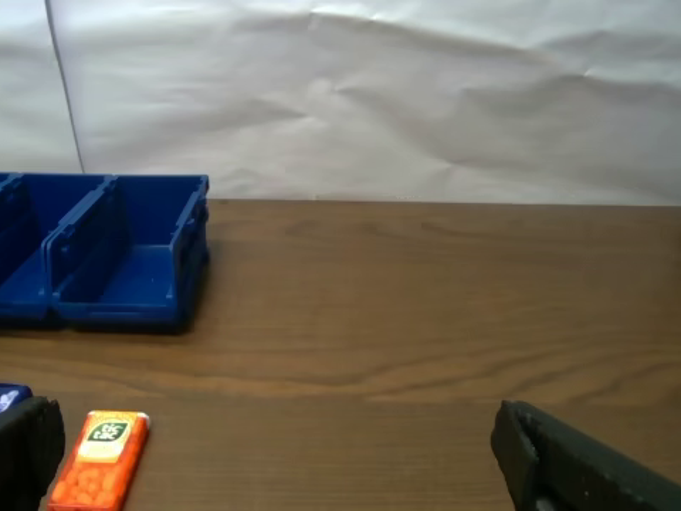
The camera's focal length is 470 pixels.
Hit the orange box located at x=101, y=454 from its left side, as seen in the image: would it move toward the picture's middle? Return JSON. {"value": "yes"}
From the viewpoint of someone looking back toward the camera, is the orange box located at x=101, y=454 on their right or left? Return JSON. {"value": "right"}
